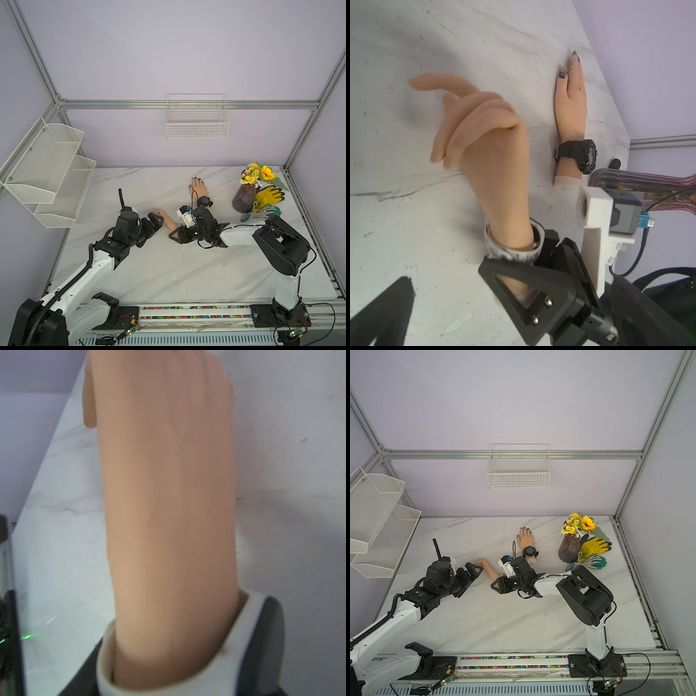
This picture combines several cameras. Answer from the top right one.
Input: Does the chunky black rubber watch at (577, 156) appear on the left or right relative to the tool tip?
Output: Right.
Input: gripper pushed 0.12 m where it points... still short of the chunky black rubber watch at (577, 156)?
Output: Yes.
